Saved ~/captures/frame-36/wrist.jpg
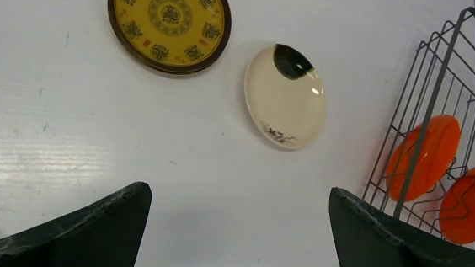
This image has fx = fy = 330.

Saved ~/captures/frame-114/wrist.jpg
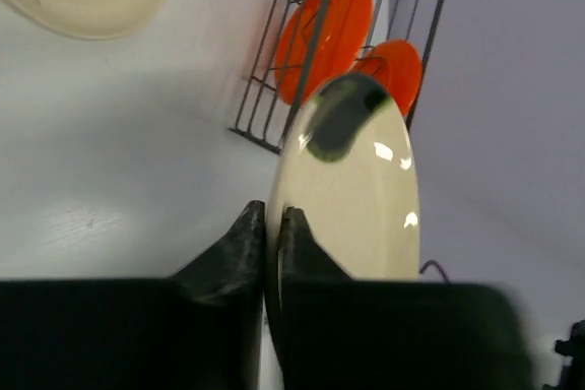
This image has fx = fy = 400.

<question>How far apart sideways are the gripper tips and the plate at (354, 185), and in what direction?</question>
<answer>3.7 cm to the right</answer>
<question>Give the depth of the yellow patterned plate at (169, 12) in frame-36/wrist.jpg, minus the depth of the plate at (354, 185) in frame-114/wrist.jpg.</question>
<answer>21.2 cm</answer>
